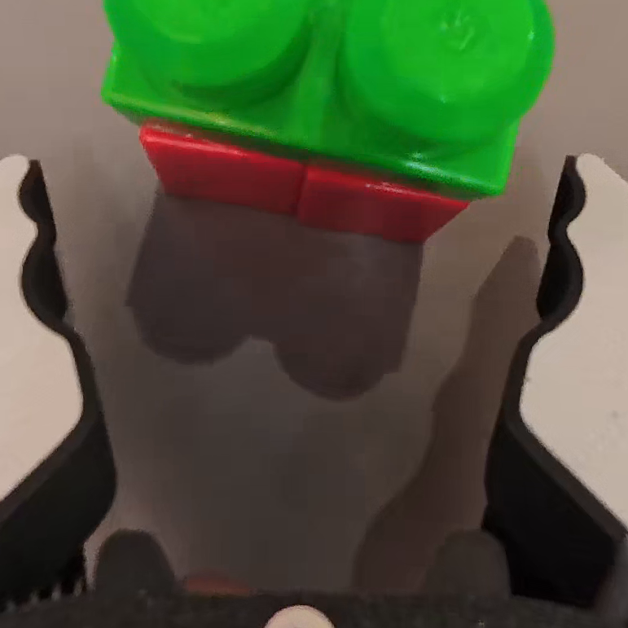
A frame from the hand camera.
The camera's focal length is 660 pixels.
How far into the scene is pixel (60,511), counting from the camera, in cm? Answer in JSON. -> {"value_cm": 7.3}
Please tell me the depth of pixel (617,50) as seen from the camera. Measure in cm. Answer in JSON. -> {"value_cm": 16.5}
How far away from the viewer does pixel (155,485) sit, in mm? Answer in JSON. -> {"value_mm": 150}
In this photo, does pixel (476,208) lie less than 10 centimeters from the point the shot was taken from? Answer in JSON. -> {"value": false}
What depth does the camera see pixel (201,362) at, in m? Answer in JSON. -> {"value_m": 0.152}
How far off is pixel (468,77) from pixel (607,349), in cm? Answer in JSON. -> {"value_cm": 3.7}
